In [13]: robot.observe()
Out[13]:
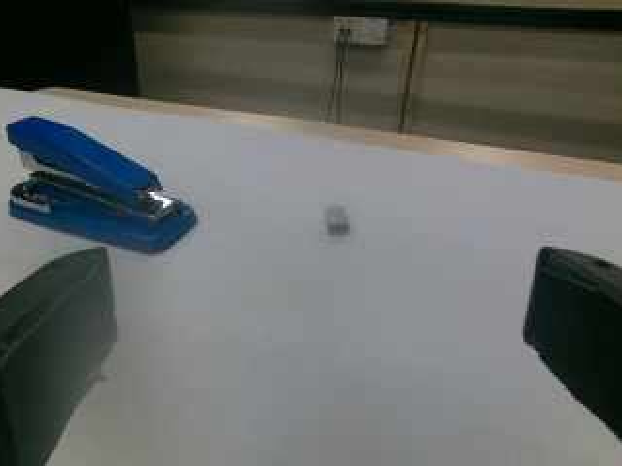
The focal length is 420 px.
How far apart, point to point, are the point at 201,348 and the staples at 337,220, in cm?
12.7 cm
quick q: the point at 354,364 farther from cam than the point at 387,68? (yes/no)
no
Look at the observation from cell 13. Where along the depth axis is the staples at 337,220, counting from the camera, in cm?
28.1 cm
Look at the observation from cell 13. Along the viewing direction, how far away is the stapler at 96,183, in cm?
25.5 cm
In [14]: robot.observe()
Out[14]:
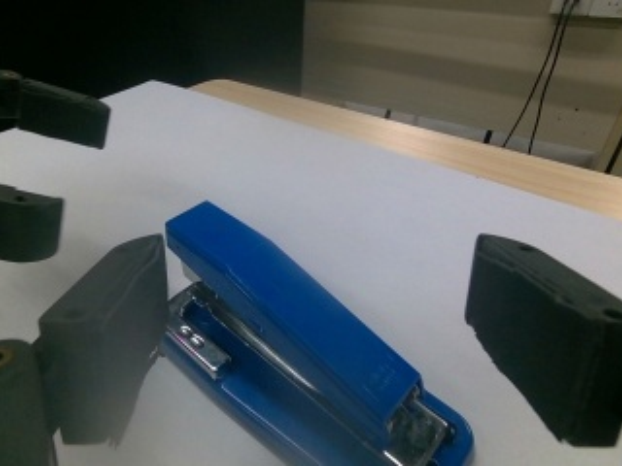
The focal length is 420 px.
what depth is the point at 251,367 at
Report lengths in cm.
16.2 cm
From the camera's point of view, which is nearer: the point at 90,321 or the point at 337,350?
the point at 90,321
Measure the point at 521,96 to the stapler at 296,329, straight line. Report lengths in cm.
133.1 cm
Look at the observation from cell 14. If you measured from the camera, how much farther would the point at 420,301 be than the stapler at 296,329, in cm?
7.1 cm
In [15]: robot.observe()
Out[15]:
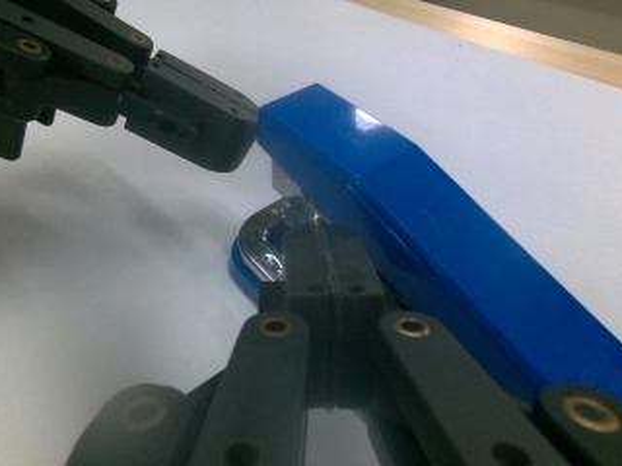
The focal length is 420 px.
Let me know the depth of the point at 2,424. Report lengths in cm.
11.3 cm
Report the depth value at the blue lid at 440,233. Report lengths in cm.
9.7 cm
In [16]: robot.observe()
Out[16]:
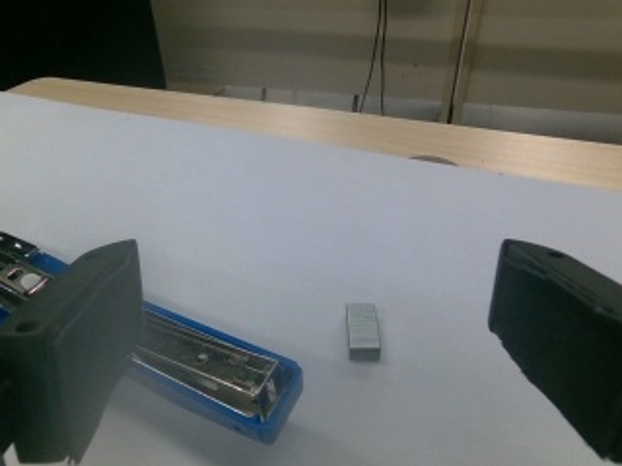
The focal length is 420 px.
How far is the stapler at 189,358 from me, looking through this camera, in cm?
13.7 cm
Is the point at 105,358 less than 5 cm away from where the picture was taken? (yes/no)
no
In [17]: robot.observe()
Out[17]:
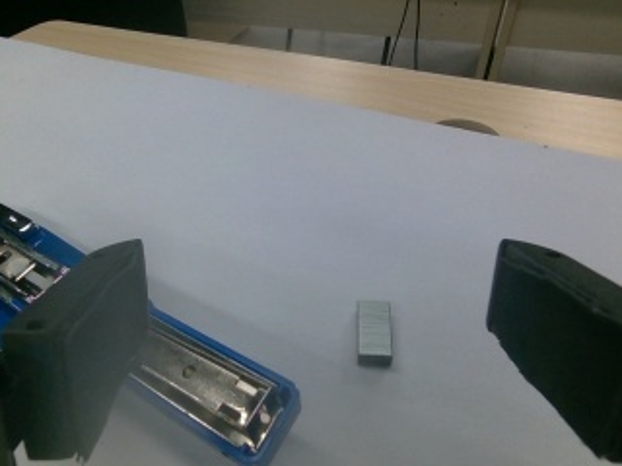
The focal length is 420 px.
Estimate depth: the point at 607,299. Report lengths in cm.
7.4 cm
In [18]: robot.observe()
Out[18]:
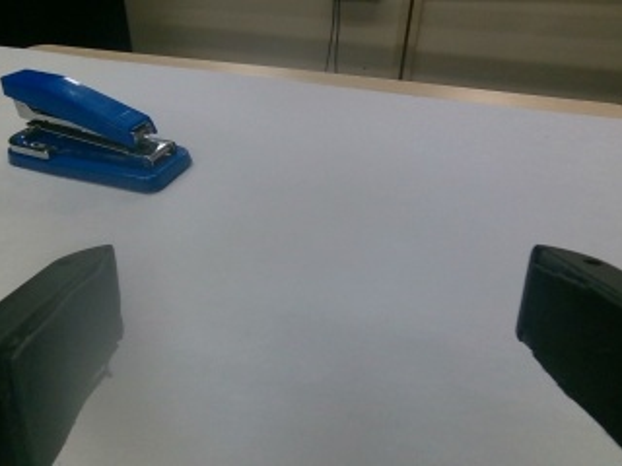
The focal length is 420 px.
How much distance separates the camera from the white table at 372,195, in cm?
26.6 cm
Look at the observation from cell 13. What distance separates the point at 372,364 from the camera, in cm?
19.1 cm
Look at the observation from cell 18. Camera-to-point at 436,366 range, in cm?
17.1 cm
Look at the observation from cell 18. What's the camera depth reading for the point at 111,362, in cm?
16.6 cm
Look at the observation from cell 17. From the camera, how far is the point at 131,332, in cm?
8.4 cm
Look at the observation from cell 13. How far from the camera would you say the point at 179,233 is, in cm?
26.5 cm
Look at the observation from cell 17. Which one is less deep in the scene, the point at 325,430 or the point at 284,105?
the point at 325,430
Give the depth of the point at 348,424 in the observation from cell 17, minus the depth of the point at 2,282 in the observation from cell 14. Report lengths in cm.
-7.7 cm
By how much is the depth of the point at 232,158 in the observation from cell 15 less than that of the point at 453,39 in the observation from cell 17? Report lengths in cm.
114.4 cm
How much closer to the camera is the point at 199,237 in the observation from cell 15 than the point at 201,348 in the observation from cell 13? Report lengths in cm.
3.0 cm
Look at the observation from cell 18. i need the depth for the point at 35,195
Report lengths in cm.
25.9 cm
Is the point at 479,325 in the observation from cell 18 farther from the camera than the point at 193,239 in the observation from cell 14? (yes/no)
yes
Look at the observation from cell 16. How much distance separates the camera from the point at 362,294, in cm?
20.3 cm
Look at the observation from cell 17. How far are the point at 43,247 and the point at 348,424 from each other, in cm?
16.4 cm
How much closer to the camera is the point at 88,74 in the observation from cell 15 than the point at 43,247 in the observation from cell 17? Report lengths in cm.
8.8 cm
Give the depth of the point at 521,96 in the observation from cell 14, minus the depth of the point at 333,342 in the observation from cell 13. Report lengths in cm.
104.8 cm
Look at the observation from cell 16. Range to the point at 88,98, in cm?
47.8 cm
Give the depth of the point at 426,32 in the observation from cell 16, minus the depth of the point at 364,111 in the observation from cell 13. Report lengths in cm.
-24.9 cm
